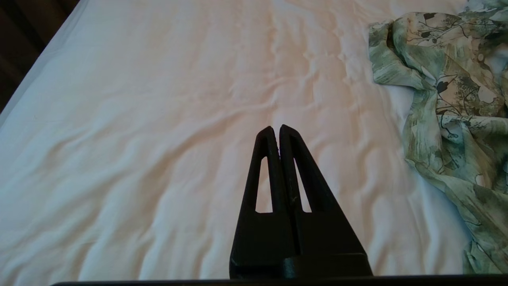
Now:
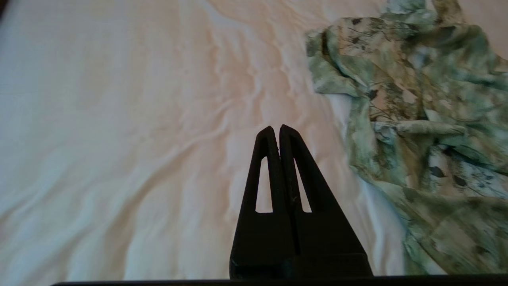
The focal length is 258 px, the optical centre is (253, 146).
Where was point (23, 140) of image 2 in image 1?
[85, 84]
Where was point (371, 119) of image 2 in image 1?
[437, 112]
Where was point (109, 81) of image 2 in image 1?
[168, 45]
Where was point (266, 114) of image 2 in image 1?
[318, 96]
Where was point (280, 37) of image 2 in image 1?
[341, 26]
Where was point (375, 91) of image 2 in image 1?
[445, 84]
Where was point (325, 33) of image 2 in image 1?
[392, 25]
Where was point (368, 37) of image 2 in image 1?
[441, 32]
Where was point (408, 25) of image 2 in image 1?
[493, 21]
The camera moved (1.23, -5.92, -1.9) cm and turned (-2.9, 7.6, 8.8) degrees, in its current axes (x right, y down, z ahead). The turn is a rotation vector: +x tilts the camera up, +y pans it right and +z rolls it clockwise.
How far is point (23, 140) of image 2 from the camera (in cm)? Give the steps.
In image 1: (85, 84)
Lens distortion: small
Without the rotation = (85, 84) rotated by (2.9, -7.6, -8.8) degrees = (19, 95)
Parallax in y = 95 - 140 = -45 px
Pixels from centre = 95 - 146 = -51 px
Depth = (focal length × move down - pixels from centre × move ahead) / parallax = (258 × (-5.92) - (-51) × (-1.9)) / (-45) = (-1527.36 - 96.9) / (-45) = -1624.26 / (-45) = 36.1 cm
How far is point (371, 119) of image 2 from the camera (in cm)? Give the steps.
In image 1: (437, 112)
Lens distortion: small
Without the rotation = (437, 112) rotated by (2.9, -7.6, -8.8) degrees = (384, 78)
Parallax in y = 78 - 119 = -41 px
Pixels from centre = 78 - 146 = -68 px
Depth = (focal length × move down - pixels from centre × move ahead) / parallax = (258 × (-5.92) - (-68) × (-1.9)) / (-41) = (-1527.36 - 129.2) / (-41) = -1656.56 / (-41) = 40.4 cm
